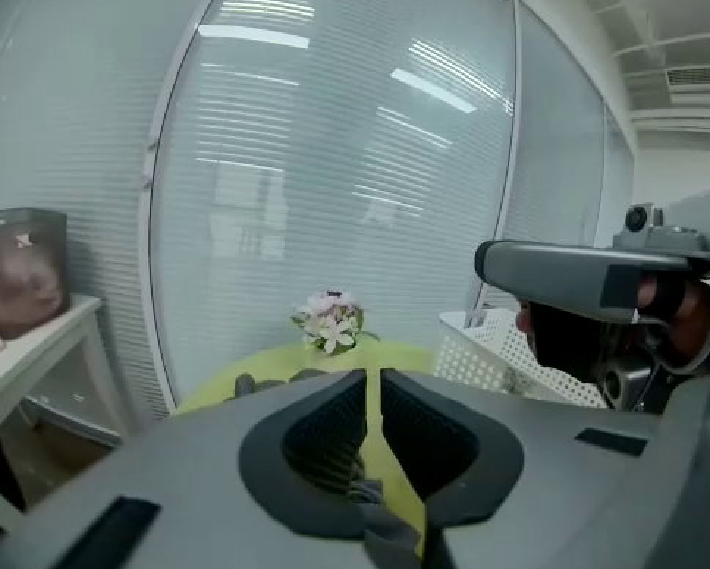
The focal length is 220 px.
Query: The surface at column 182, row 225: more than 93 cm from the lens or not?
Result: no
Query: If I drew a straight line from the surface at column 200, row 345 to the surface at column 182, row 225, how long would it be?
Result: 34.8 cm
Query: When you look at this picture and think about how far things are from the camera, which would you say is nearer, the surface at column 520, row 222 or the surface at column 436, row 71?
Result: the surface at column 436, row 71
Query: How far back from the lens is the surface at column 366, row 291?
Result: 67.2 cm
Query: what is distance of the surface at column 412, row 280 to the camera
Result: 70.2 cm
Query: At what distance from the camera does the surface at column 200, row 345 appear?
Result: 59.5 cm
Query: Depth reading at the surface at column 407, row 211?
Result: 62.0 cm
